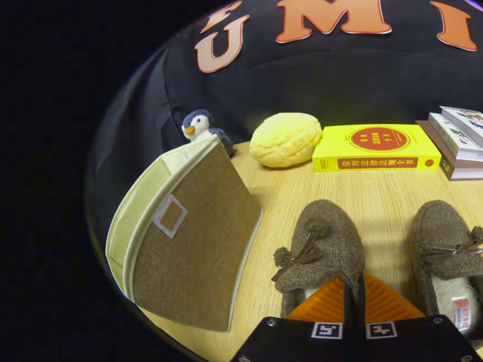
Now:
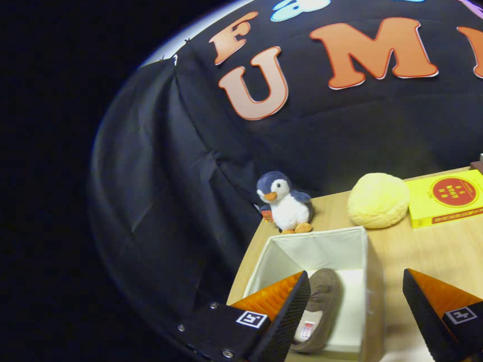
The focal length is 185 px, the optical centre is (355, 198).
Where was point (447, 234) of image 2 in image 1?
[353, 183]
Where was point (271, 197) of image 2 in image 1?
[189, 131]
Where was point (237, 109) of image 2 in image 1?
[200, 65]
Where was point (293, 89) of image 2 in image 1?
[246, 45]
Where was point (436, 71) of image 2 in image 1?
[389, 29]
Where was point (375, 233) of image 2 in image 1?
[273, 173]
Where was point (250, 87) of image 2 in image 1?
[215, 46]
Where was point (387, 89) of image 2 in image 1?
[334, 43]
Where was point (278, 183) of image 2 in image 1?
[198, 118]
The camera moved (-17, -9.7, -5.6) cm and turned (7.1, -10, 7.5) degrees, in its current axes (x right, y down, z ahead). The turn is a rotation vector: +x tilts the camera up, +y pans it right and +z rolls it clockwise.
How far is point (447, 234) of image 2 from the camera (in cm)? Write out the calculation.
Same point in image 1: (353, 183)
Lens distortion: too large to triangulate
Depth by eye ≈ 41.0 cm
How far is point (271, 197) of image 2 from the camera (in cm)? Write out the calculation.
Same point in image 1: (189, 131)
Lens distortion: too large to triangulate
Depth by eye ≈ 45.9 cm
